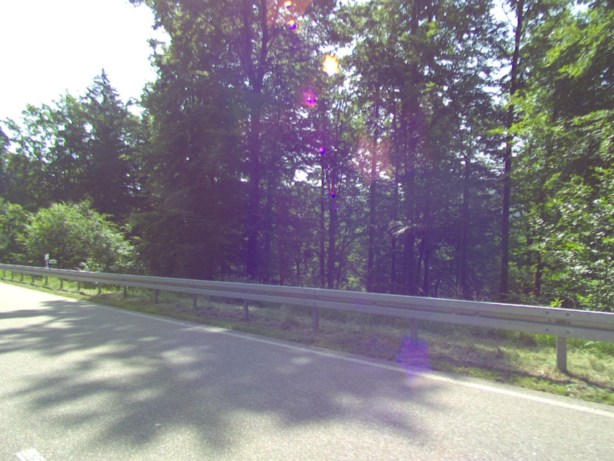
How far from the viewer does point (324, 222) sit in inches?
1952

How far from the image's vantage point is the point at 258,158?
97.2 ft

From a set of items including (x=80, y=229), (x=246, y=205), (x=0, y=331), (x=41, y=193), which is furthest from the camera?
(x=41, y=193)

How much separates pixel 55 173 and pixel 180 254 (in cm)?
5410

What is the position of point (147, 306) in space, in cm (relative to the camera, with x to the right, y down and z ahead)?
(-408, 192, 1196)

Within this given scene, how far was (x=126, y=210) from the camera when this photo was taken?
61834mm

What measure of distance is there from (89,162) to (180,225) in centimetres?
3793

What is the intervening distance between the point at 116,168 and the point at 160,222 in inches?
1569

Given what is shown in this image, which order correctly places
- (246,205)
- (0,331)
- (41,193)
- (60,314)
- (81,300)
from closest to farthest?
(0,331)
(60,314)
(81,300)
(246,205)
(41,193)

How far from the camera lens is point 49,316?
10.8 meters

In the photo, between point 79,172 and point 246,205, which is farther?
point 79,172

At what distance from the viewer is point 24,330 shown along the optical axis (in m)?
8.82

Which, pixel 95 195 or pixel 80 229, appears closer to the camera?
pixel 80 229

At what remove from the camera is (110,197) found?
202 feet

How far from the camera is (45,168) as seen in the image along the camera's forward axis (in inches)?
2464

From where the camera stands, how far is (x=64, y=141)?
6409cm

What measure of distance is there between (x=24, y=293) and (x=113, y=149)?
50.3 metres

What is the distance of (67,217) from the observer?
122 feet

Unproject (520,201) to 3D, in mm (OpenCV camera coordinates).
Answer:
(12195, -1604, 24948)

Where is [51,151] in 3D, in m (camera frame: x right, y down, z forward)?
(-37.05, -11.13, 69.01)

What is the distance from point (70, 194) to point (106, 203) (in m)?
4.83

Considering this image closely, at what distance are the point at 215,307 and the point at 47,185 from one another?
6608 centimetres

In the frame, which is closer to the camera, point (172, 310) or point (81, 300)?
point (172, 310)
